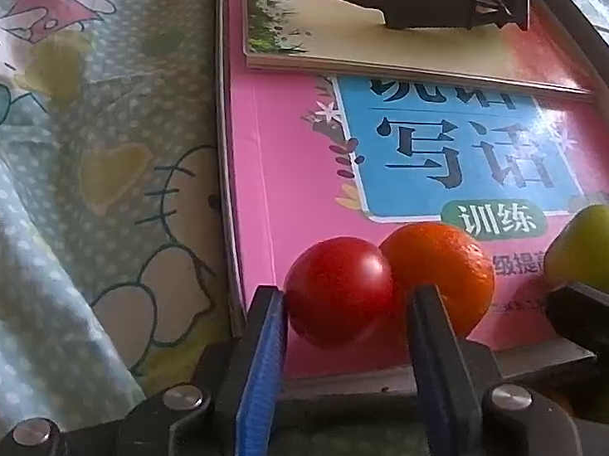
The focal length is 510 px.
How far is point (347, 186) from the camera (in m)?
0.197
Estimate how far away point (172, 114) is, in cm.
18.4
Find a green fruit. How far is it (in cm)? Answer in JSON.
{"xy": [598, 249], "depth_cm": 16.3}
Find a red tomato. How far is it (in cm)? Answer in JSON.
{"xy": [340, 283], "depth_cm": 12.3}
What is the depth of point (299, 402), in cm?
12.2
